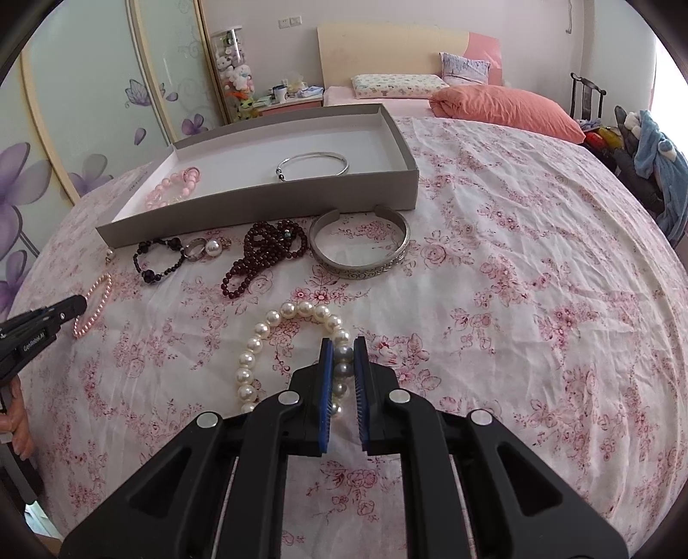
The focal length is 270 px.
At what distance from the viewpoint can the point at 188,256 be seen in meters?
0.18

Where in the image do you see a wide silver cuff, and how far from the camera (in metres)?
[359,250], 0.172 metres

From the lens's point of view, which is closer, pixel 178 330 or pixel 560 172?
pixel 178 330

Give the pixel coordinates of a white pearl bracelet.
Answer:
[258, 340]

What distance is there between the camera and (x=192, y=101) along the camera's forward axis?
1.31 meters

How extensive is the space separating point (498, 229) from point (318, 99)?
1.82m

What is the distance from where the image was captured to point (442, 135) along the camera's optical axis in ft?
0.95

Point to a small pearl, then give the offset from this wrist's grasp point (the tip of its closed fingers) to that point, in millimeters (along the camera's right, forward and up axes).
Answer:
(213, 247), offset (-96, 48, 59)

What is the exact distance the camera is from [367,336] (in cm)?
13.3

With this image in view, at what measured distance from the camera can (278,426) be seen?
6.1cm

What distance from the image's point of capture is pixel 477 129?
1.023 ft

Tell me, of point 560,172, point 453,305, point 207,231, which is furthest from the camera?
point 560,172

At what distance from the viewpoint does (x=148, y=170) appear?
0.27m

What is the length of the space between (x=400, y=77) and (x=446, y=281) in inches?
76.10

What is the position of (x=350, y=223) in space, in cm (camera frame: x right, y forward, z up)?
(0.5, 18.8, 4.0)

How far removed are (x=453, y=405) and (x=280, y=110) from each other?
78.17 inches

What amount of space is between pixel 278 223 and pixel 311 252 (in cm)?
3.9

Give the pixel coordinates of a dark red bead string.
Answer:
(262, 254)

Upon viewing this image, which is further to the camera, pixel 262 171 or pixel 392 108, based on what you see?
pixel 392 108

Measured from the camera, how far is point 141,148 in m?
0.95

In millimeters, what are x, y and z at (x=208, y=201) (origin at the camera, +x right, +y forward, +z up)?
(-102, 177, 59)
